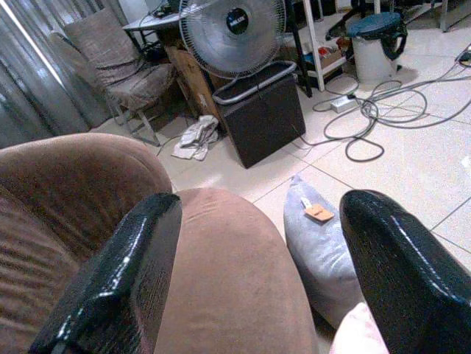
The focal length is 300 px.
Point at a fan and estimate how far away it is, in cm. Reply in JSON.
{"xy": [232, 37], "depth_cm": 124.6}
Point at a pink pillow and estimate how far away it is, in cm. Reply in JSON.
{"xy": [357, 335], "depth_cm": 42.7}
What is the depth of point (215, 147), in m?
1.721
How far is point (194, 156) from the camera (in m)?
1.706
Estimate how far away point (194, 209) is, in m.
0.748
